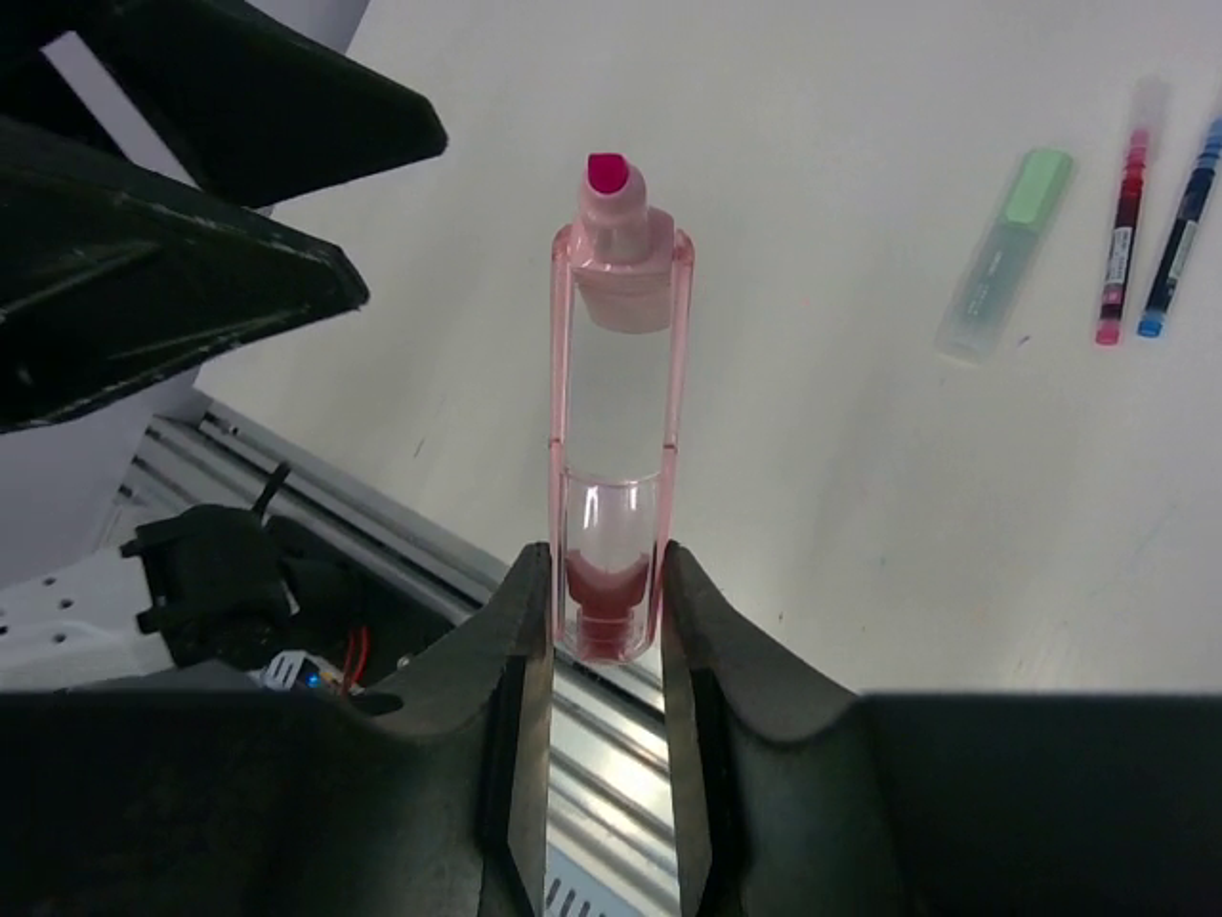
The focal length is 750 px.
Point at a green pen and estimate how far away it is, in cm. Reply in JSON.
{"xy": [974, 323], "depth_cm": 39.5}
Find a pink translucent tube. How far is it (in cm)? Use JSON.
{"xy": [621, 258], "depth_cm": 13.0}
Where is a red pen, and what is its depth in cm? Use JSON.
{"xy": [1152, 90], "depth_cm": 38.1}
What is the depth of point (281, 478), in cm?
53.4
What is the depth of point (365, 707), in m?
0.071
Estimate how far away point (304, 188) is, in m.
0.204
